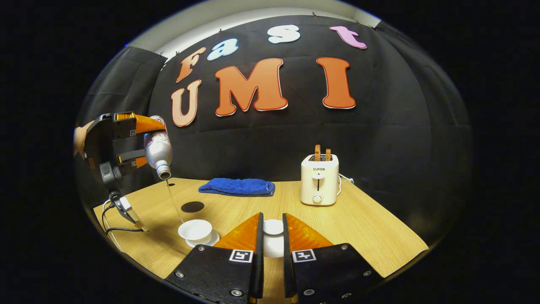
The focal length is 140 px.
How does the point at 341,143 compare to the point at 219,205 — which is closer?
the point at 219,205

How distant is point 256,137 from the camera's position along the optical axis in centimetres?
63.8

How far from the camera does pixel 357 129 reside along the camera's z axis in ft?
1.609

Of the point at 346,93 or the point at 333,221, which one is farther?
the point at 346,93

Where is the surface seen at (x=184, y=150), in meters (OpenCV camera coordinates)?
(-0.574, -0.039, 0.761)

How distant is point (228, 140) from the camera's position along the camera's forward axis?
675mm

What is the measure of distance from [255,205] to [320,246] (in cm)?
41.3

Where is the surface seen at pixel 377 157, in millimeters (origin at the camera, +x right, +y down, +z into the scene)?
(489, 8, 479)

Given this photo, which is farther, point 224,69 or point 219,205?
point 224,69

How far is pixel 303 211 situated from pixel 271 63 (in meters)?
0.728

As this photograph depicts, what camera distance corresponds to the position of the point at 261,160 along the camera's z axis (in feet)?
2.173

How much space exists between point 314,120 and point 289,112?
11.5 centimetres

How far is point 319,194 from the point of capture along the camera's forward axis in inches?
14.83

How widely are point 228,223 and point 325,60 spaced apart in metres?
0.822

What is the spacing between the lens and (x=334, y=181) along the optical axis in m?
0.362

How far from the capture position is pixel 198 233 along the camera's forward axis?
203 mm

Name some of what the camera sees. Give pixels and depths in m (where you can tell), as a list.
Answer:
- dark round coaster (192,207): 0.425 m
- white lid (274,227): 0.121 m
- open cup (194,230): 0.209 m
- table (371,236)

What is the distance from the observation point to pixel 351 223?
10.36 inches
